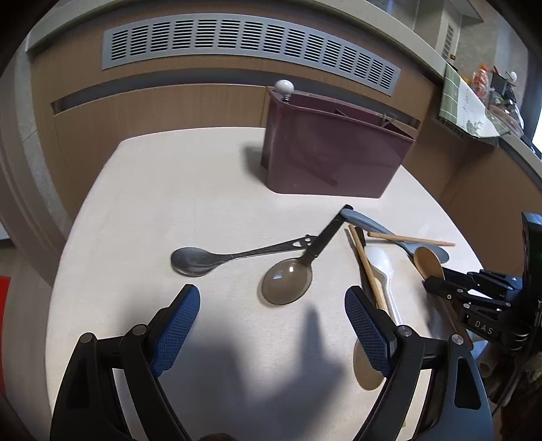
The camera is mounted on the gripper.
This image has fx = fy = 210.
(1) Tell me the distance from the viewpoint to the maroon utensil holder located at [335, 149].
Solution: 0.206 meters
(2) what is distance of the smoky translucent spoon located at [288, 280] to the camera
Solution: 0.160 meters
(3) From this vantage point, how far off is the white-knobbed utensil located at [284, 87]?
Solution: 0.195 meters
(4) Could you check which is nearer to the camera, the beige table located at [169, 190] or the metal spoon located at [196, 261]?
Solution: The metal spoon
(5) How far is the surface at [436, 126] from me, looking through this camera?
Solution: 0.432 meters
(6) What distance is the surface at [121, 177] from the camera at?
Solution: 0.217 meters
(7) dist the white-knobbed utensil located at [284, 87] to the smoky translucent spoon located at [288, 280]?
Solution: 0.201 meters
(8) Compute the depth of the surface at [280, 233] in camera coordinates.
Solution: 0.200 meters
